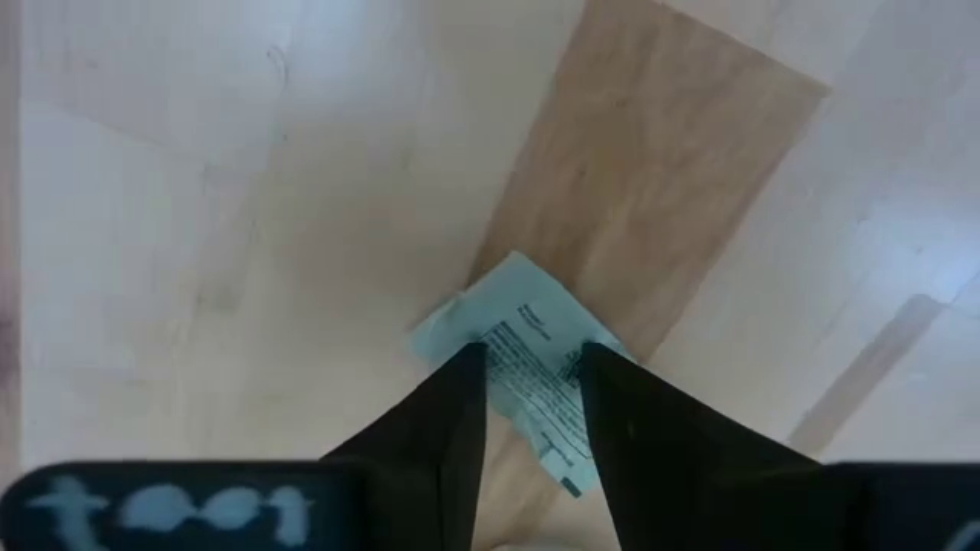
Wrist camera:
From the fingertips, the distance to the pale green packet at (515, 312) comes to 1.4 centimetres.
